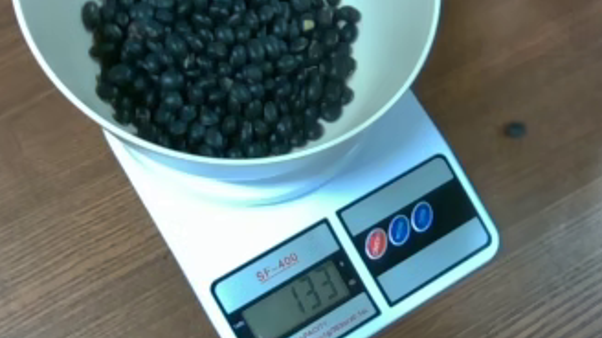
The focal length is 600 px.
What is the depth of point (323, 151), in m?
0.22
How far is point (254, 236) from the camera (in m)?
0.29
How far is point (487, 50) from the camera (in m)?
0.36
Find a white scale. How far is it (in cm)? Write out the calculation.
Pixel: (311, 267)
Edges: (182, 269), (431, 123)
Apparent span = sqrt((431 - 182)**2 + (269 - 123)**2) = 289 px
Actual span ~ 15.0 cm
Distance from the camera = focal length * actual span / apparent span = 600 * 15.0 / 289 = 31.1 cm
